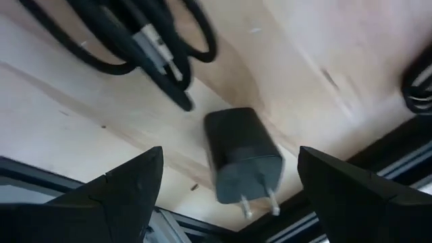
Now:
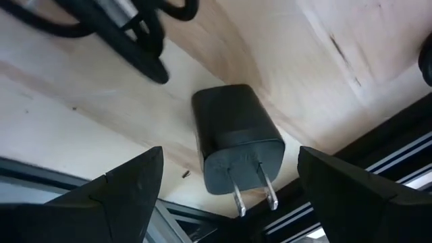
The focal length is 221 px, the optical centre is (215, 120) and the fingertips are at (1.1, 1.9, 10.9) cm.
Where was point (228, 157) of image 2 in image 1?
[236, 170]
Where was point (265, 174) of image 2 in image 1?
[268, 186]
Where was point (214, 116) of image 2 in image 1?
[224, 135]
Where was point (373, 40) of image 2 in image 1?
[359, 71]
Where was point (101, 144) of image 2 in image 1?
[122, 158]
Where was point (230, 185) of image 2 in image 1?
[238, 195]
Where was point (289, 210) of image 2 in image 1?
[293, 222]
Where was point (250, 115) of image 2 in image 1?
[253, 133]
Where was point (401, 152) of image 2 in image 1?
[392, 169]
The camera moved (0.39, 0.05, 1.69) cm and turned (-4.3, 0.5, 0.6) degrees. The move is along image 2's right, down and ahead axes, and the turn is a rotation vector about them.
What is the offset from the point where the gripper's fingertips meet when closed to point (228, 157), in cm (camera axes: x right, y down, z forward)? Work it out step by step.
In image 1: (236, 170)
Lens distortion: small
Without the rotation = (236, 170) rotated by (4.3, -0.5, -0.6) degrees = (234, 153)
Parallax in x = 234 - 228 = 6 px, too small to triangulate
Estimated depth ≈ 8.3 cm
Right of the camera = (x - centre x) * depth / focal length = (228 - 215) * 8.3 / 221 = 0.5 cm
Down from the camera = (y - centre y) * depth / focal length = (157 - 120) * 8.3 / 221 = 1.4 cm
Offset = (right, down, depth) - fingertips = (0.5, 1.4, 8.3) - (1.1, 1.9, 10.9) = (-0.6, -0.5, -2.6) cm
Would the fingertips close on that exact spot? maybe
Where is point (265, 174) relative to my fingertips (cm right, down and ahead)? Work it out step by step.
In image 1: (268, 186)
Lens distortion: small
Without the rotation = (268, 186) rotated by (4.3, -0.5, -0.6) degrees = (266, 168)
Parallax in y = 168 - 174 = -6 px, too small to triangulate
Estimated depth ≈ 9.0 cm
Right of the camera = (x - centre x) * depth / focal length = (265 - 215) * 9.0 / 221 = 2.0 cm
Down from the camera = (y - centre y) * depth / focal length = (174 - 120) * 9.0 / 221 = 2.2 cm
Offset = (right, down, depth) - fingertips = (2.0, 2.2, 9.0) - (1.1, 1.9, 10.9) = (0.9, 0.3, -1.9) cm
Would the fingertips close on that exact spot? yes
